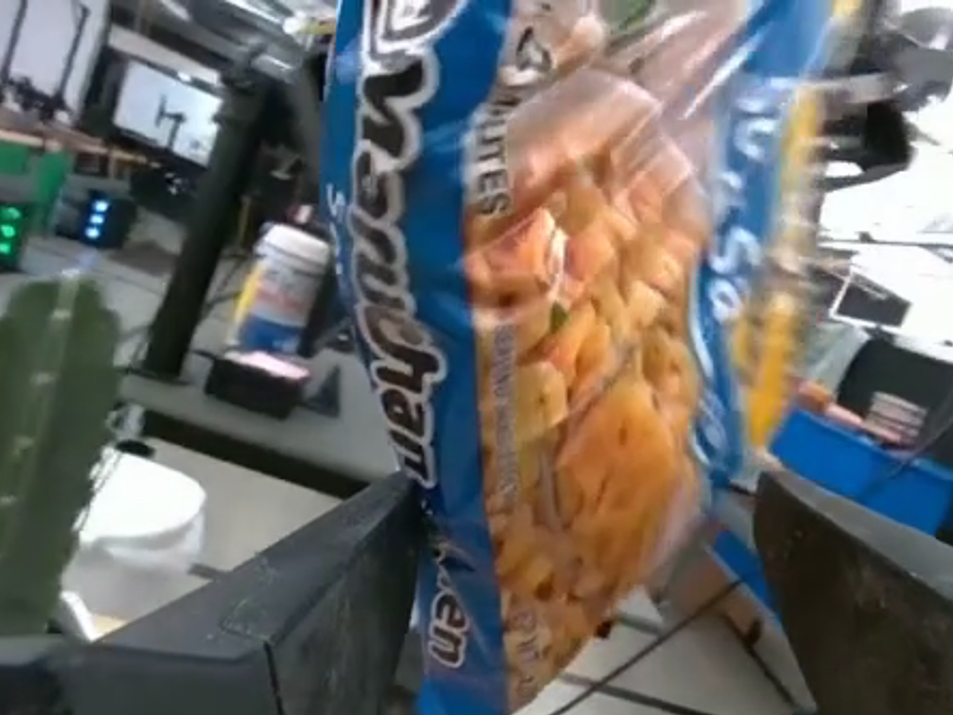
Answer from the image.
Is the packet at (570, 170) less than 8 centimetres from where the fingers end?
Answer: Yes
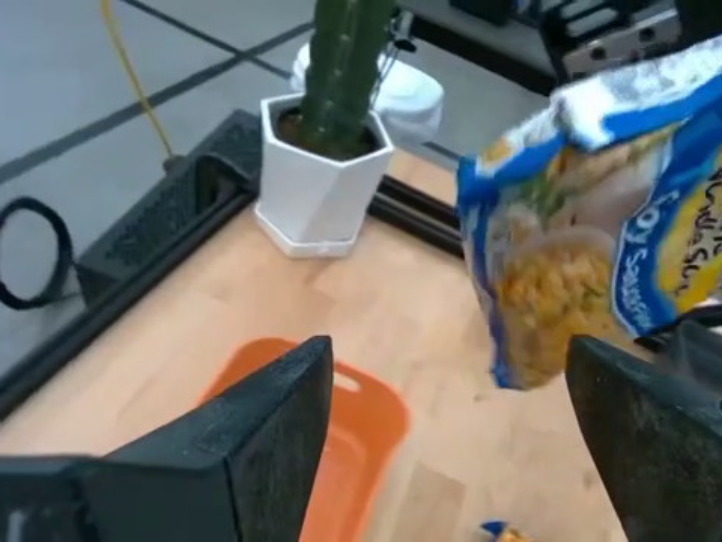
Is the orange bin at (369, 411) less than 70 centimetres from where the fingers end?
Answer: Yes
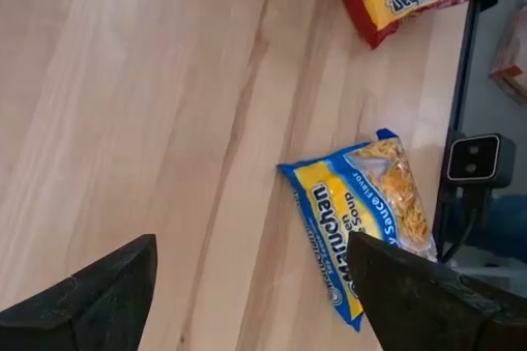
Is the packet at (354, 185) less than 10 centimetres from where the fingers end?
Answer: No
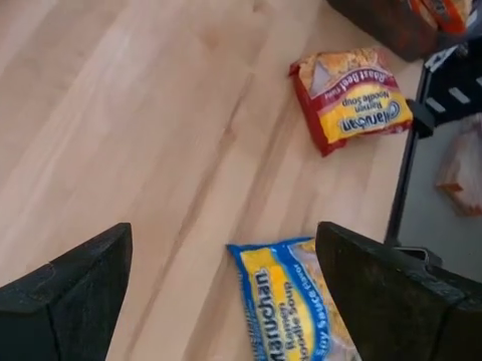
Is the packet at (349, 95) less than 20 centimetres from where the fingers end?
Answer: No
